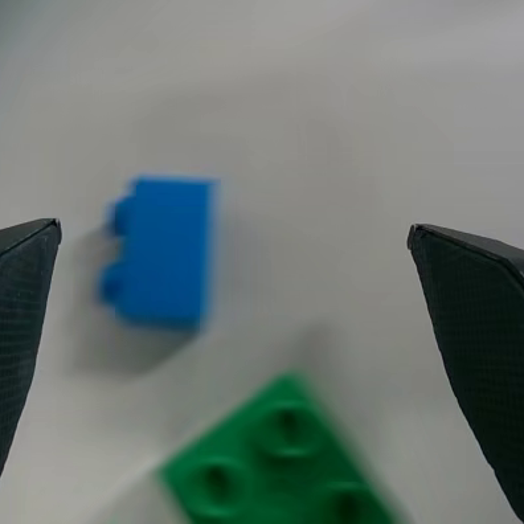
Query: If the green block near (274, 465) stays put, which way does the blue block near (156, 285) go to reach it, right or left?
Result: right
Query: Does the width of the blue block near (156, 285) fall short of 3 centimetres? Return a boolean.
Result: true
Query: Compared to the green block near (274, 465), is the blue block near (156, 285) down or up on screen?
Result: up
